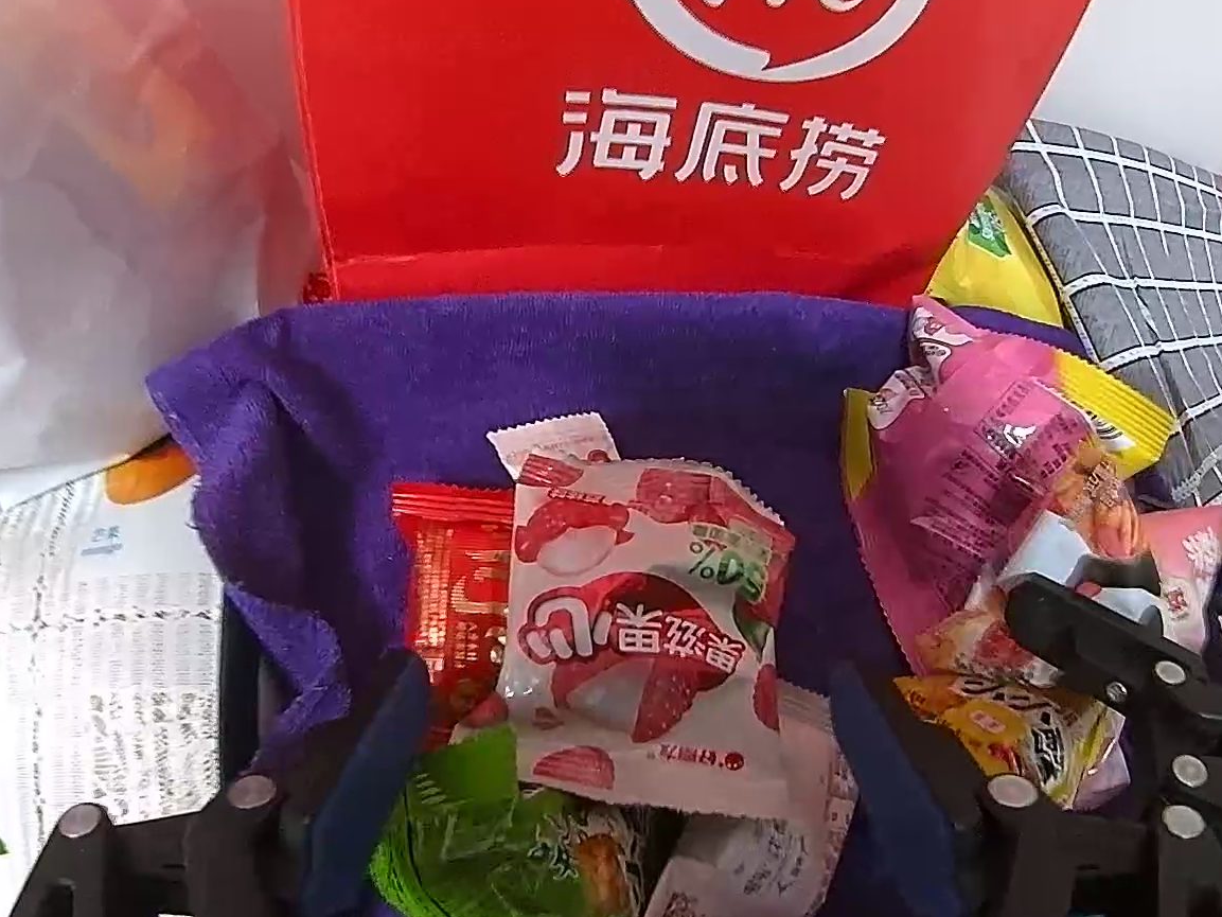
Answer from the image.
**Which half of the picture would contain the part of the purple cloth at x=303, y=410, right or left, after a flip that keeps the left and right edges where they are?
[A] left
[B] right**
A

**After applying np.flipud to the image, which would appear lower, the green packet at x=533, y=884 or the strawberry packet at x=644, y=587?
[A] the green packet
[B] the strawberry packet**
B

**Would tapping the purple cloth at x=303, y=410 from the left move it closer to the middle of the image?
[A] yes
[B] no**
A

